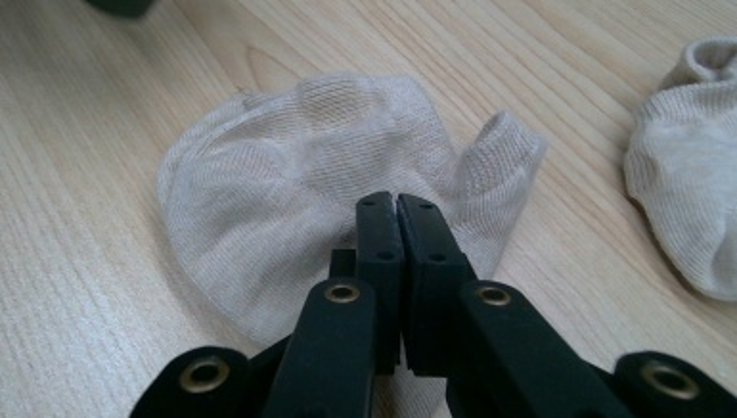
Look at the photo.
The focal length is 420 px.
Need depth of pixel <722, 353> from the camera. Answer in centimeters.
11 cm
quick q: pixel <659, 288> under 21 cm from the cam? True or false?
true
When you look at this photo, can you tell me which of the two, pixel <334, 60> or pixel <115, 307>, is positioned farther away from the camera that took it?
pixel <334, 60>
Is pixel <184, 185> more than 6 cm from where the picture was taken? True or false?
true
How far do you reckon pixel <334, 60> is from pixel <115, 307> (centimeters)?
11 cm
